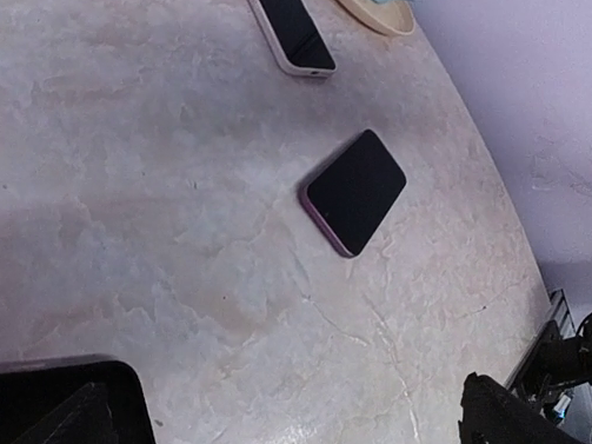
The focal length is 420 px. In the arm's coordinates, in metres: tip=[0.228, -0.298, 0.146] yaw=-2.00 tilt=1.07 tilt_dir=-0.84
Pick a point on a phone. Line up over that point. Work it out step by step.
Phone: pixel (299, 48)
Spot straight below the gripper: (136, 399)
Error right in the image ≈ 0.119 m
Error up in the image ≈ 0.319 m
Image right, in the arm's axes = (cos(yaw), sin(yaw)) = (cos(-2.00), sin(-2.00)) = (-0.416, -0.909)
Image up, in the arm's axes = (-sin(yaw), cos(yaw)) = (0.909, -0.416)
Move = error right × image right + error up × image up = 0.119 × (-0.416, -0.909) + 0.319 × (0.909, -0.416) = (0.240, -0.241) m
New position = tip + move = (0.228, -0.298) + (0.240, -0.241) = (0.468, -0.539) m
Length of the move = √(0.240² + (-0.241)²) = 0.340 m
Lined up already (within 0.02 m)? 0.340 ≥ 0.02, so no
